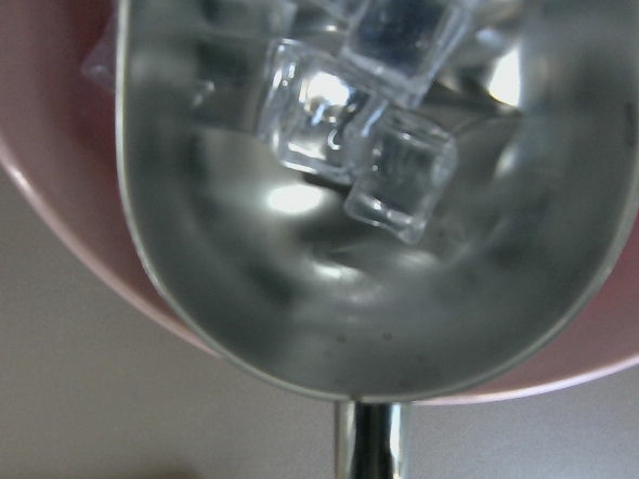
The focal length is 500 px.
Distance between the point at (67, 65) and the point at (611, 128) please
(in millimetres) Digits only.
125
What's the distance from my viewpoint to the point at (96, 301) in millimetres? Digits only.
216
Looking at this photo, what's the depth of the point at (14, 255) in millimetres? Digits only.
208
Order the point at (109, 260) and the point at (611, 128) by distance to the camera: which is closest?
point at (611, 128)
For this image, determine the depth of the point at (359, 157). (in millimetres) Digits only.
114
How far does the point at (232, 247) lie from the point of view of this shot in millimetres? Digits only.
110
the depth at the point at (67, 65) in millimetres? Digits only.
127
